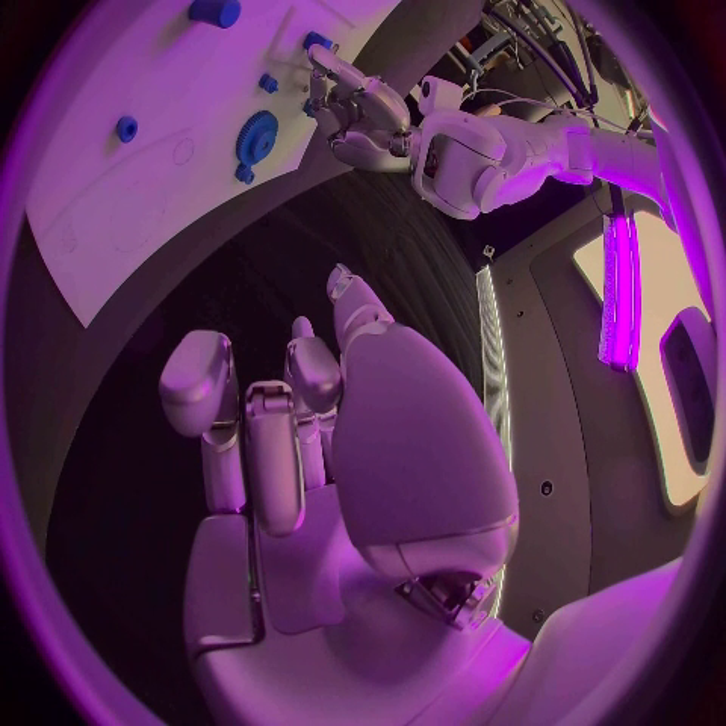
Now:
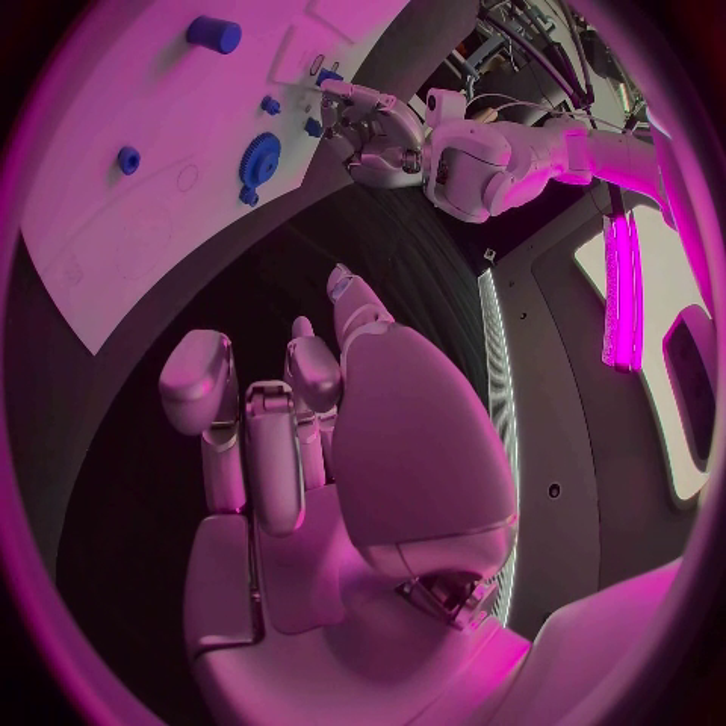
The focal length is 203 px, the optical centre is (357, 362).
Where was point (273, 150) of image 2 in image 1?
[269, 128]
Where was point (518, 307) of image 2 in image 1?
[515, 305]
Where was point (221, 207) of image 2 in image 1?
[216, 184]
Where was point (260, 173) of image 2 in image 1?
[256, 150]
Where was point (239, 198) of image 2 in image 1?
[235, 176]
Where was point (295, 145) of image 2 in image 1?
[293, 126]
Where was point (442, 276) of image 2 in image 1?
[440, 269]
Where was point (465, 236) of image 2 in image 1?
[464, 232]
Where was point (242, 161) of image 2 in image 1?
[239, 137]
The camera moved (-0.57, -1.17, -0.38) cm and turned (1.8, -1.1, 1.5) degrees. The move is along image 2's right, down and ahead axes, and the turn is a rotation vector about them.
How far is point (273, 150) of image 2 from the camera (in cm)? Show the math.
Same point in image 1: (269, 128)
Lens distortion: too large to triangulate
Estimated depth ~ 17.5 cm
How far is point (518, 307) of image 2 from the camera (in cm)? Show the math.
Same point in image 1: (515, 305)
Lens distortion: too large to triangulate
Estimated depth ~ 178.3 cm
